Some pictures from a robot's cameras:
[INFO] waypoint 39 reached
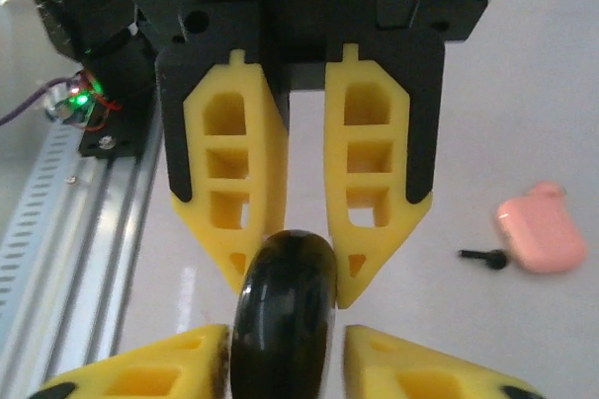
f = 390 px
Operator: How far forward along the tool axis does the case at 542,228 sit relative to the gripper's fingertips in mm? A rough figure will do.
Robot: Approximately 168 mm
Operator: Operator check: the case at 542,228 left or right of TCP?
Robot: Right
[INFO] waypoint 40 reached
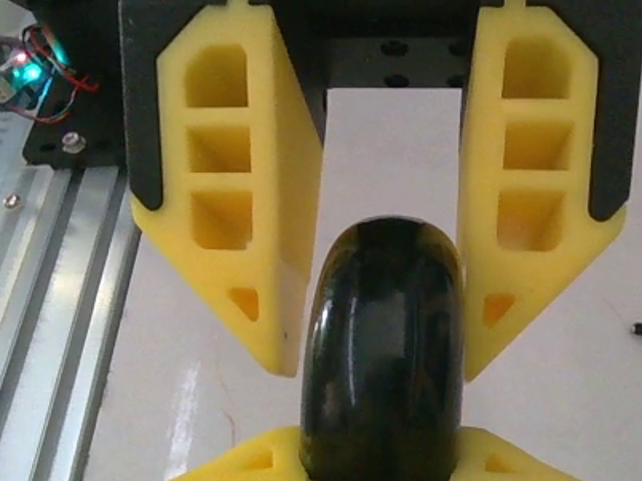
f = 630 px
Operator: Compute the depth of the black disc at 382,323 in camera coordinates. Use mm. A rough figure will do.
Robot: Approximately 73 mm
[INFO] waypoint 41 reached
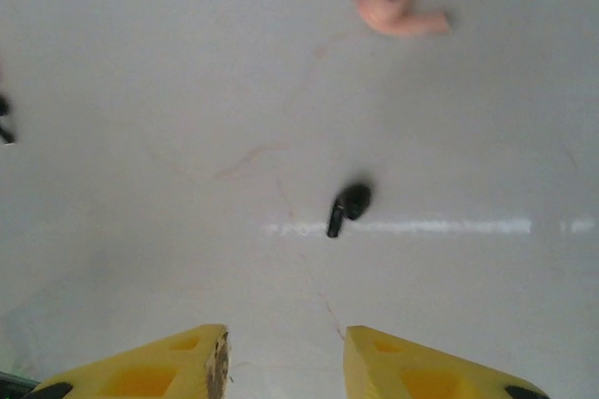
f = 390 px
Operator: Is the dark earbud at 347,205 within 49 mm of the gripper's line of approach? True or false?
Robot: True
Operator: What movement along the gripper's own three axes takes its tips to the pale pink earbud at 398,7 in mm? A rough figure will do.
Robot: 34 mm right; 73 mm up; 63 mm forward
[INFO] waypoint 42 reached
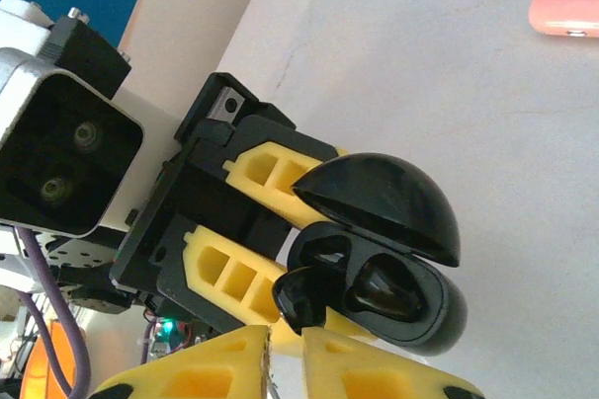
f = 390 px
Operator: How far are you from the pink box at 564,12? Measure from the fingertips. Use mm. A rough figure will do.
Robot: Approximately 211 mm
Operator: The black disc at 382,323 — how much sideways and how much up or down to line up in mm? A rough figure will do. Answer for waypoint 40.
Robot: 0 mm left; 31 mm up
